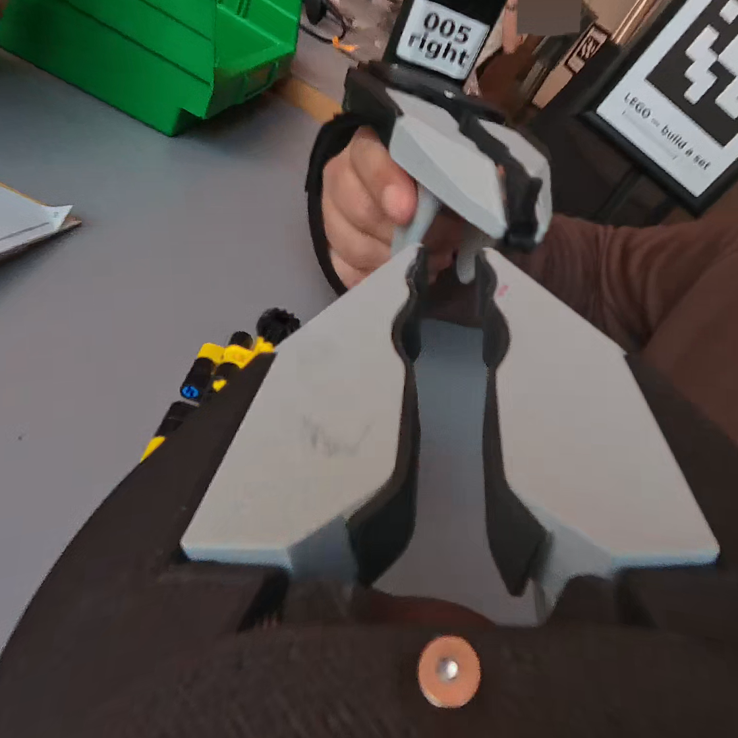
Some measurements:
- With the spot at pixel x=49, y=673 as zero, what's the depth of the spot at pixel x=606, y=239 in inches?
- About 13.4 inches
- With the spot at pixel x=667, y=443 as zero, what's the depth of the spot at pixel x=647, y=203 in inches?
- About 34.6 inches
- With the spot at pixel x=664, y=381 as zero, what's the depth of the spot at pixel x=85, y=112 in inches?
- About 10.6 inches
- Range to the spot at pixel x=660, y=628 in inches?
- About 2.2 inches
